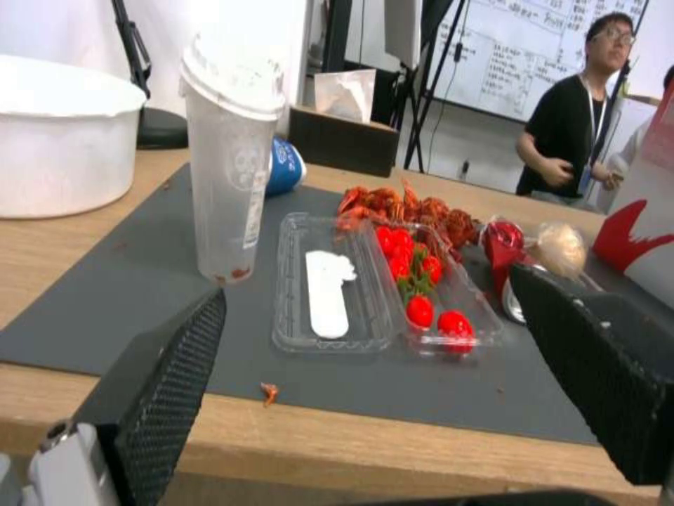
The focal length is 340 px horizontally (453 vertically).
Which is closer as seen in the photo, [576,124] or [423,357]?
[423,357]

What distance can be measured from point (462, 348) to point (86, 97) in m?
0.548

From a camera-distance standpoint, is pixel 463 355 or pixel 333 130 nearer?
pixel 463 355

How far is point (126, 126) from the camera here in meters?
0.387

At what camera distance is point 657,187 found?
20.70 inches

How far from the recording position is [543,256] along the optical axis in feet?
1.686

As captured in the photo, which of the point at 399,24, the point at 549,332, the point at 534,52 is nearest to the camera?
the point at 549,332

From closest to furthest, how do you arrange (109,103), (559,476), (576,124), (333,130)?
(559,476) → (109,103) → (333,130) → (576,124)

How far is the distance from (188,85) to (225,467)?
8.41 inches

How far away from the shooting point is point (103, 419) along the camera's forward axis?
0.214ft

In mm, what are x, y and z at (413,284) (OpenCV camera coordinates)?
(84, 24, 374)

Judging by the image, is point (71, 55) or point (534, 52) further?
point (534, 52)

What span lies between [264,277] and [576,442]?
0.972 feet

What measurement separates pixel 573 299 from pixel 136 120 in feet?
1.516

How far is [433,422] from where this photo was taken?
10.02 inches

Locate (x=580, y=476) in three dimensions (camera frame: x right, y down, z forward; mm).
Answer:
(179, 121, 246)

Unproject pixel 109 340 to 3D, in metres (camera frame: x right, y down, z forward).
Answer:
(-0.170, 0.048, 0.253)

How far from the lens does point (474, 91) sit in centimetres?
245.5

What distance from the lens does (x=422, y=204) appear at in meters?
0.571

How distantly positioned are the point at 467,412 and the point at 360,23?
2.583m

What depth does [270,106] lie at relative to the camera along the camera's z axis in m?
0.279

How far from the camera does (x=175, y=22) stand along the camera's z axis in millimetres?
709

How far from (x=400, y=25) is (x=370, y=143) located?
78.6 centimetres
